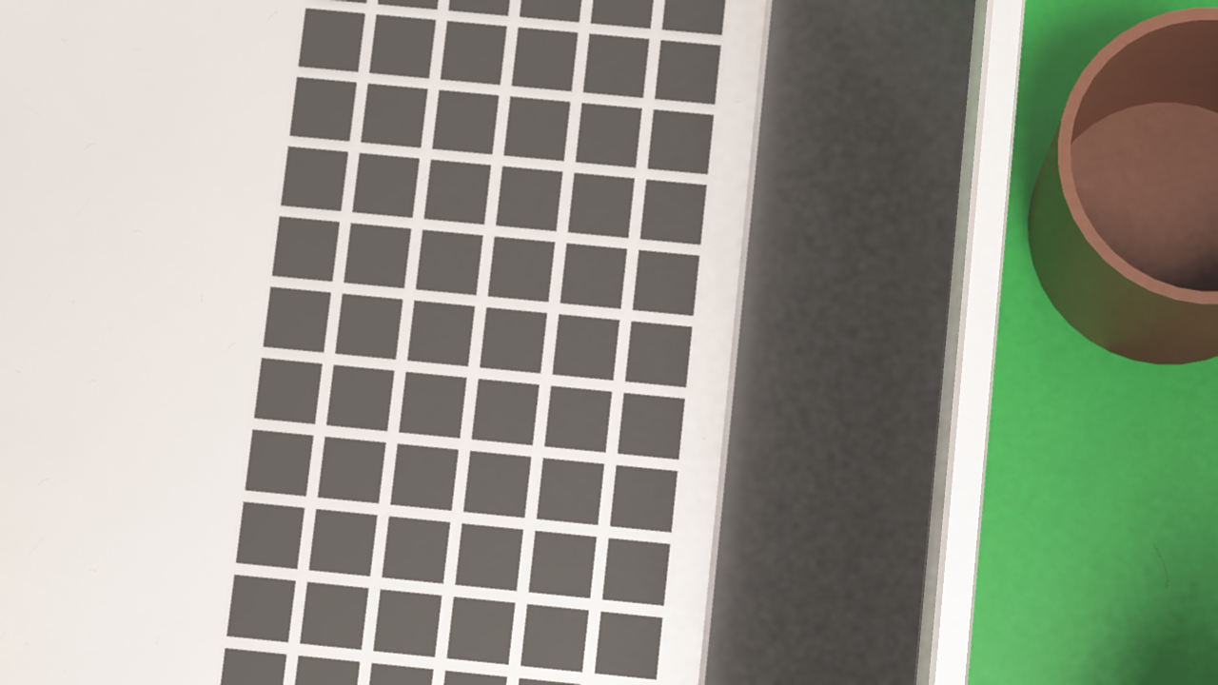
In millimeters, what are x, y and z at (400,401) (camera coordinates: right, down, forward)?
(-54, 15, 830)

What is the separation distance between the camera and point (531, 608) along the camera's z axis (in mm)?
817

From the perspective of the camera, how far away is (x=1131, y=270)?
0.757 m

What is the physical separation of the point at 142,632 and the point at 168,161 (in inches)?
4.91

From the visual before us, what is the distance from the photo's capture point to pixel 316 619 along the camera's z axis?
819 millimetres

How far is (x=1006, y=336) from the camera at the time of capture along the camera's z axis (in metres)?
0.838

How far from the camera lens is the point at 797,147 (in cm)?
78.7

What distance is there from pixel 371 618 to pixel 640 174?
136 mm

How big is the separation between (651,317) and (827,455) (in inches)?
4.76

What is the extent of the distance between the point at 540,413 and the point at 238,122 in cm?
11.3

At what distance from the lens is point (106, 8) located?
33.56 inches

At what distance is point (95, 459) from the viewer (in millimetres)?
830

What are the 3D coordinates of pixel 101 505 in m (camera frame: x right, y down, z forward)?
(-0.132, 0.042, 0.828)

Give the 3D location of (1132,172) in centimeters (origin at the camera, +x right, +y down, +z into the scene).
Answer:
(13.8, -4.5, 84.1)

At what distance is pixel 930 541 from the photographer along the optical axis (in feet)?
2.094

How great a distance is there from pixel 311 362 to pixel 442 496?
50 millimetres

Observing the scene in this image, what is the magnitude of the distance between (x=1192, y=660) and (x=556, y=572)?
0.165 meters

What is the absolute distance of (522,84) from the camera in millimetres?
843
